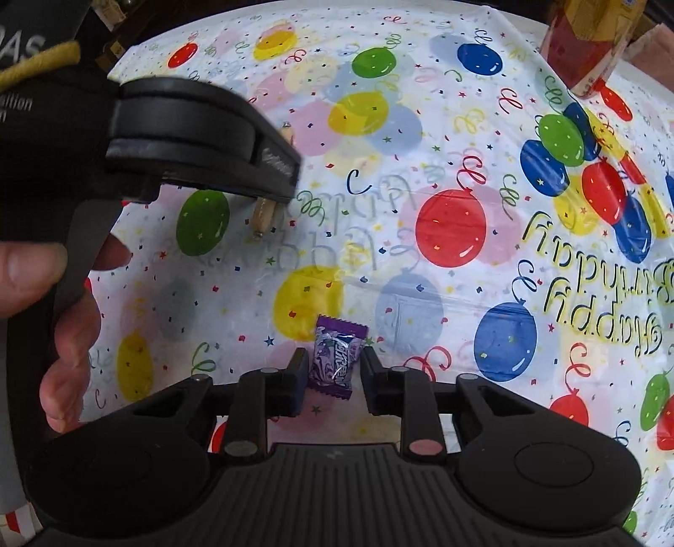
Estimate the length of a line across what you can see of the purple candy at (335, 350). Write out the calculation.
Actual span ≈ 4.0 cm
Edges: (324, 393), (343, 320)
Span in pixels = sqrt((343 - 324)^2 + (393 - 320)^2) = 75 px
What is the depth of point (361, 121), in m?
0.204
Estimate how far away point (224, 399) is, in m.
0.085
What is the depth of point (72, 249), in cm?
6.5
